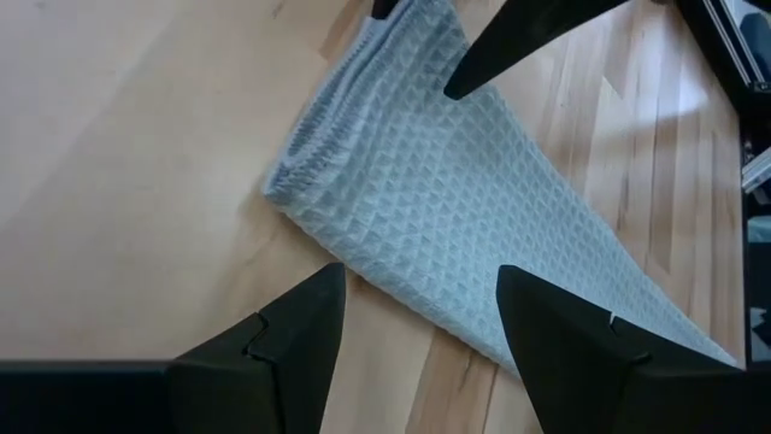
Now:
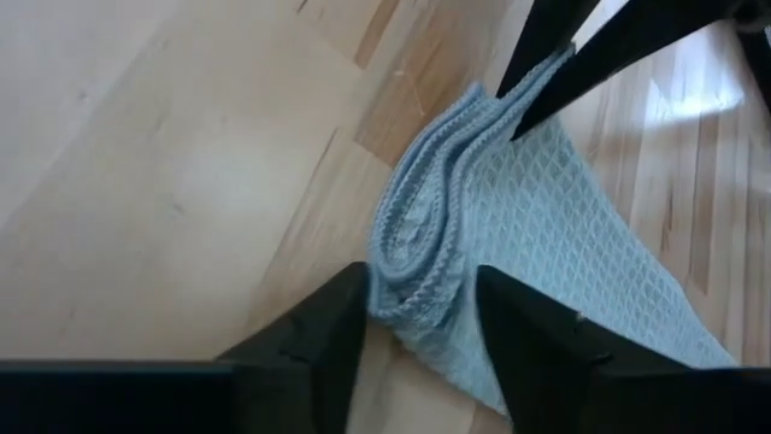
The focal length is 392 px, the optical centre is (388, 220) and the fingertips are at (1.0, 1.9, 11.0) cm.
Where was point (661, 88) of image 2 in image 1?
[615, 88]
